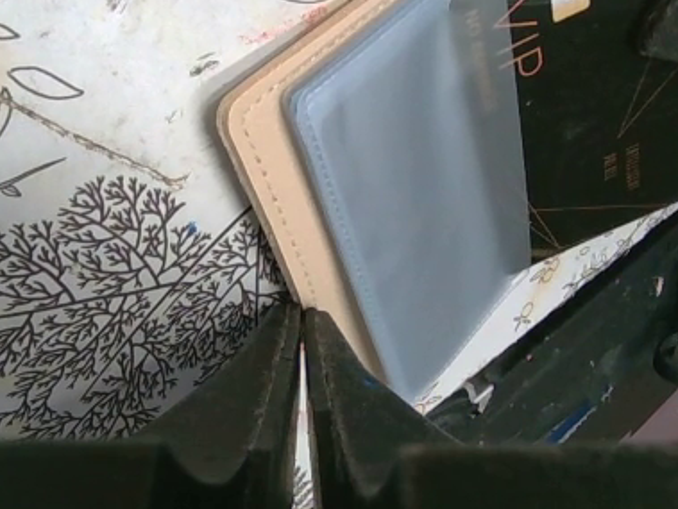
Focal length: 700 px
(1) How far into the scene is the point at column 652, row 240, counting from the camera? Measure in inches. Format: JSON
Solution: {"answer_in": 11.2}
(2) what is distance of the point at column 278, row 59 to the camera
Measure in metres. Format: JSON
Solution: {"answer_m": 0.120}
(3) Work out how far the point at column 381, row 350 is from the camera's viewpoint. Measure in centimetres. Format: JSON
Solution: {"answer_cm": 16.5}
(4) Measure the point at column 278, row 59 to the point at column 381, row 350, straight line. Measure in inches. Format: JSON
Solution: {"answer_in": 2.9}
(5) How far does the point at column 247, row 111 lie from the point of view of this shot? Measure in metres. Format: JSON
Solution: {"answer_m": 0.116}
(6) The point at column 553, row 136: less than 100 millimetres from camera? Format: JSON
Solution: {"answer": false}
